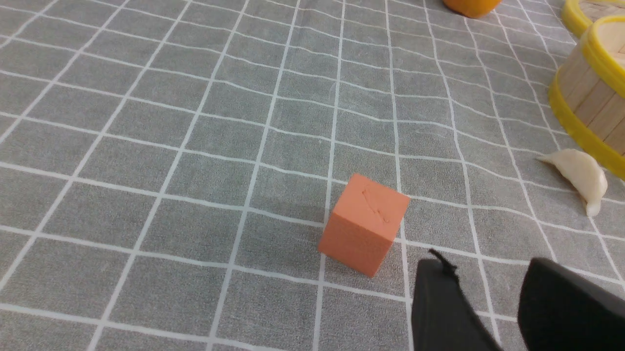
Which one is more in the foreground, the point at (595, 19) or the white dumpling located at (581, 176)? the white dumpling located at (581, 176)
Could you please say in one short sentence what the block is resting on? The block is resting on a grey cloth with a pattern of white lines.
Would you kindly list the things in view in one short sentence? There is an orange block, a small white dumpling-like item, round yellow-rimmed containers, a rounded orange object, a grey checked cloth and dark gripper fingers.
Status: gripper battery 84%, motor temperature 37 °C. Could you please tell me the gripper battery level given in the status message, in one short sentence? The gripper battery level is 84%.
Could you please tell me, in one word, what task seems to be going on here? Grasping
